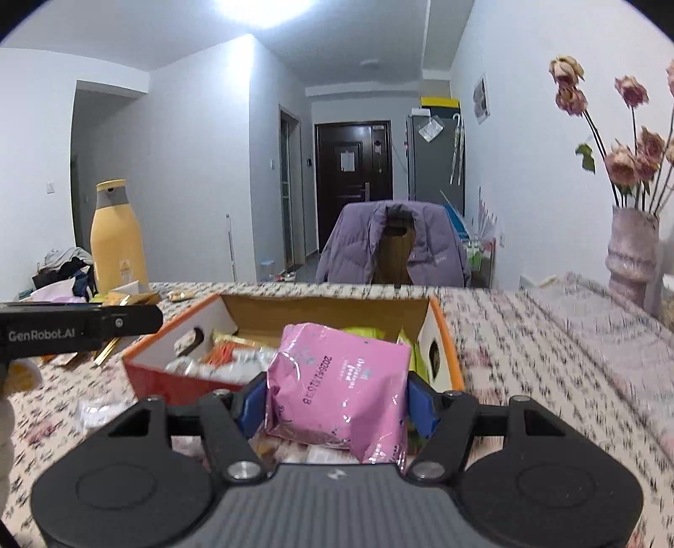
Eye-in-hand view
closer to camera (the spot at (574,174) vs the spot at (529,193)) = The spot at (574,174).
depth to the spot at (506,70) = 1.20 metres.
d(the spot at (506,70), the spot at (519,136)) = 0.45 metres.
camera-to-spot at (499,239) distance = 1.79 metres.
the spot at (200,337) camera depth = 0.40 metres.
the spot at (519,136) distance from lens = 1.26 metres.
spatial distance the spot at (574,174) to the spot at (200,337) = 1.22 metres.
